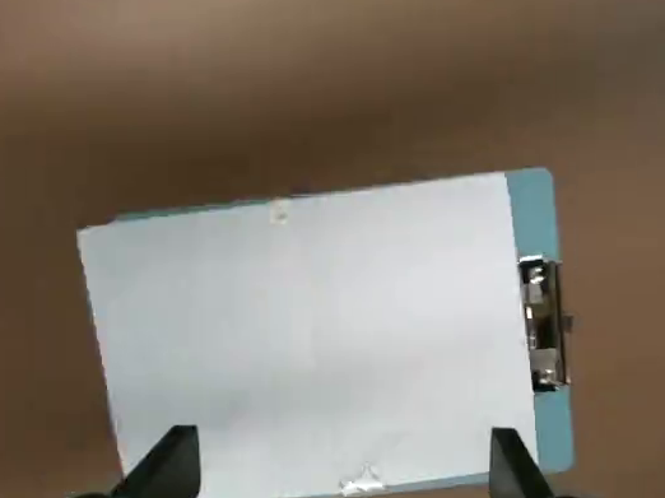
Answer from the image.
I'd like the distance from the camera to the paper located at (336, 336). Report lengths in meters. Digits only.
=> 0.350
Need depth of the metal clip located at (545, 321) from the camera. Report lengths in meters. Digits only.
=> 0.348
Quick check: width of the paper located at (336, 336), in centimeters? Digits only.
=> 29.8
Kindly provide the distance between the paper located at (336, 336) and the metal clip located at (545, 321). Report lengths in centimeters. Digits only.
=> 14.8
